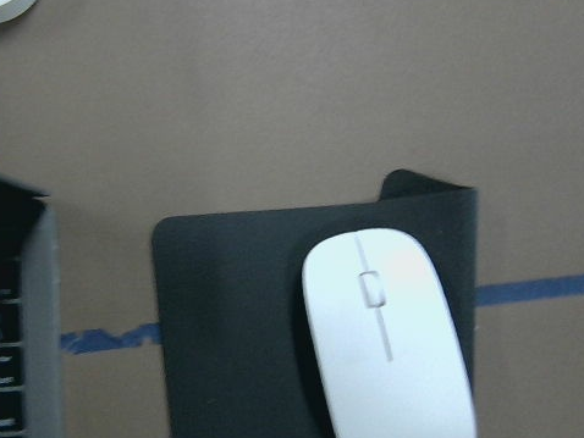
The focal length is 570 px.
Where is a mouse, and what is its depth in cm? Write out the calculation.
Pixel: (390, 358)
Edge pixels: (321, 374), (458, 342)
Apparent size = √((458 - 321)² + (374 - 342)²) = 141 px
Real size ≈ 6.0 cm
Depth = focal length · real size / apparent size = 570 · 6.0 / 141 = 24.3 cm
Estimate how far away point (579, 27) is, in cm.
29.3
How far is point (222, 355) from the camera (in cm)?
25.6
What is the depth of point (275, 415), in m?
0.255
